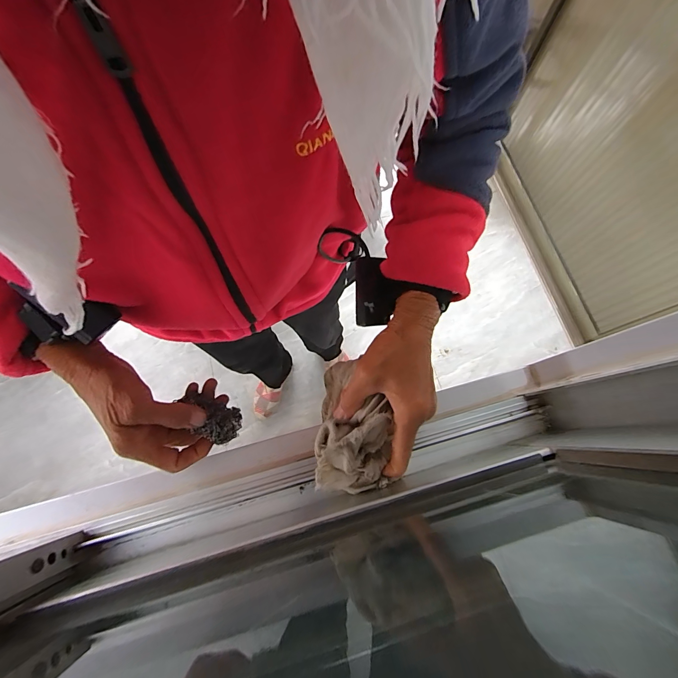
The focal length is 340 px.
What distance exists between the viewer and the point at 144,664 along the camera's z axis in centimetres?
95.7

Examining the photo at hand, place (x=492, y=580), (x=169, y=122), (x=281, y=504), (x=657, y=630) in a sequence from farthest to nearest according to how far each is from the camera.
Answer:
(x=657, y=630), (x=281, y=504), (x=492, y=580), (x=169, y=122)

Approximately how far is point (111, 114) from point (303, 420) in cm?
121.2

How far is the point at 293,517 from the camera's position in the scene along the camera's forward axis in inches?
12.52

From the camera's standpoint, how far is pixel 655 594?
1.188 meters

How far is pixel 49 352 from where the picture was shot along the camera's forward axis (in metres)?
0.278

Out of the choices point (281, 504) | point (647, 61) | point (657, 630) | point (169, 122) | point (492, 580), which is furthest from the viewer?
point (657, 630)

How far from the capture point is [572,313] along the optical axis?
1331 mm

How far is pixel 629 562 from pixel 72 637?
5.639 ft

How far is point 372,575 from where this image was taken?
26.3 cm

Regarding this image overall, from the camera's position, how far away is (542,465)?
0.266m

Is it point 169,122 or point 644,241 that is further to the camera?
point 644,241

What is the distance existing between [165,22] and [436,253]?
219 millimetres

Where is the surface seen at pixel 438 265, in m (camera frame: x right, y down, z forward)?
(0.083, -0.061, 0.283)

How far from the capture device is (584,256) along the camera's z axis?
1265mm

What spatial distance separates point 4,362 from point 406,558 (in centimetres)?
35.9

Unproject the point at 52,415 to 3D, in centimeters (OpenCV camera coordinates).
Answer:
(-108.2, 28.9, 128.4)

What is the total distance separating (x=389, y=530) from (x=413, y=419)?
0.100m

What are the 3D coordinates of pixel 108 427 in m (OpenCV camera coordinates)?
(-0.188, 0.072, 0.277)

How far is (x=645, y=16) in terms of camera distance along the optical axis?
0.953 m

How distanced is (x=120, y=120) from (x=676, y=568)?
1.785 m

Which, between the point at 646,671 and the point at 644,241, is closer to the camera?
the point at 644,241
